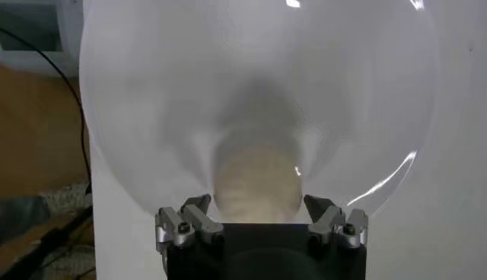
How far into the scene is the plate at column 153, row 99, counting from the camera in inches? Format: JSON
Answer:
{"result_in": 9.3}
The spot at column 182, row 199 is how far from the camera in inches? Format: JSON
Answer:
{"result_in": 9.6}
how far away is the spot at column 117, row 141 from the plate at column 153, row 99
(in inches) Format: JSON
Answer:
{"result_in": 2.0}
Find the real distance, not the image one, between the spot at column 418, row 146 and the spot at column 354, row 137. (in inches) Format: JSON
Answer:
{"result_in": 2.4}
